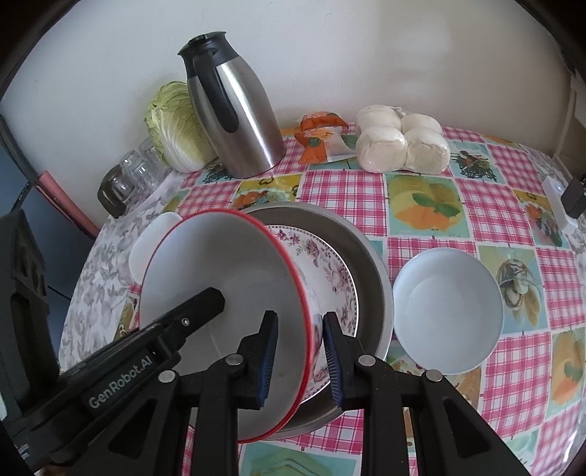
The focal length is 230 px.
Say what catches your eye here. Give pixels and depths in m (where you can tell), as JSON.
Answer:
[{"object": "steel thermos jug", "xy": [238, 121]}, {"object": "orange packet", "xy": [318, 139], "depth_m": 0.326}, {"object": "white charger", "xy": [556, 201]}, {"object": "round white bowl", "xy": [446, 307], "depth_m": 0.179}, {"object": "cabbage", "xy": [175, 124], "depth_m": 0.322}, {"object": "basin", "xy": [373, 278], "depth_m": 0.183}]

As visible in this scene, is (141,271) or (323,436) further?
(141,271)

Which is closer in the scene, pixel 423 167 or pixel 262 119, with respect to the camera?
pixel 423 167

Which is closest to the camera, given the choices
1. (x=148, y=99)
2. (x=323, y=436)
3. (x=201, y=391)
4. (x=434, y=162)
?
(x=201, y=391)

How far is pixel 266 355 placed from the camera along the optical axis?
0.287ft

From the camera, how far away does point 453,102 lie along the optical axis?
0.317 meters

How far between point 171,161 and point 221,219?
39.9 cm

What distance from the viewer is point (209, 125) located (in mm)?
306

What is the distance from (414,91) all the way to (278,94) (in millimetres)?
304

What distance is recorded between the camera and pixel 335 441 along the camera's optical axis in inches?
6.45

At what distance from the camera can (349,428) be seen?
0.168 meters

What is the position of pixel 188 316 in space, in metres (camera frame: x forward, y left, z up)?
(0.116, 0.063, -0.034)

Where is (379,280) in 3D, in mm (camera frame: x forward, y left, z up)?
(179, -69, -19)

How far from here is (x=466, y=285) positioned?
0.173 m

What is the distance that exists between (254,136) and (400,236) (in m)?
0.275

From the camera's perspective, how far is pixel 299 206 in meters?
0.239

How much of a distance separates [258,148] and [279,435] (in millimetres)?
392

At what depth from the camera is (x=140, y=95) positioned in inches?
15.22
